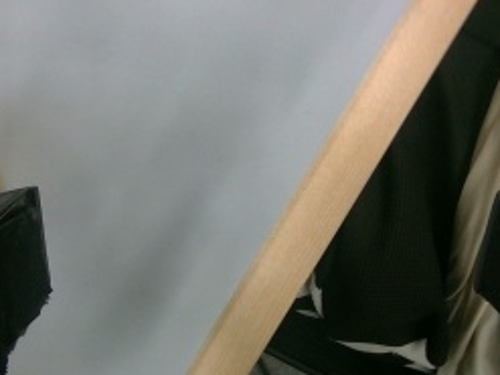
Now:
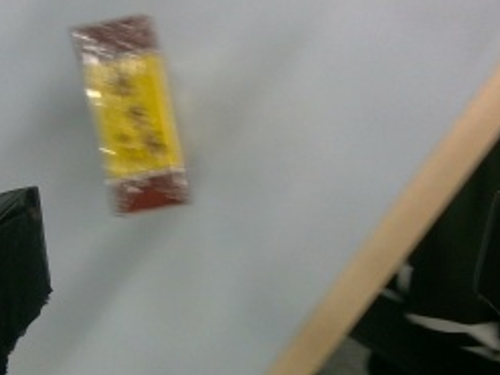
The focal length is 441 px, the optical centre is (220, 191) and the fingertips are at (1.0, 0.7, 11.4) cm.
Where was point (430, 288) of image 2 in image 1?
[343, 312]
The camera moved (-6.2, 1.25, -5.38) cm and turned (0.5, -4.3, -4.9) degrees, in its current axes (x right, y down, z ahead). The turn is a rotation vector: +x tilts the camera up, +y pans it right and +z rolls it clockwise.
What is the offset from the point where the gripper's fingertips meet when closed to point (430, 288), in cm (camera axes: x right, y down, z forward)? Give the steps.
In image 1: (343, 312)
Lens distortion: small
With the camera's turn undone = (343, 312) rotated by (-0.5, 4.3, 4.9) degrees = (368, 331)
Shift in x = 368 - 430 = -62 px
Pixels from centre = 368 - 220 = 148 px
Depth = (focal length * move right - pixels from centre * move ahead) / shift = (441 * (-6.2) - 148 * (-5.38)) / (-62) = (-2734.2 - (-796.24)) / (-62) = -1937.96 / (-62) = 31.3 cm
Right of the camera = (x - centre x) * depth / focal length = (430 - 220) * 31.3 / 441 = 14.9 cm
Down from the camera = (y - centre y) * depth / focal length = (288 - 191) * 31.3 / 441 = 6.9 cm
From the fingertips = (right, down, depth) - fingertips = (14.9, 6.9, 31.3) - (1.0, 0.7, 11.4) = (13.9, 6.2, 19.9) cm
Would closing now pinch that exact spot? no
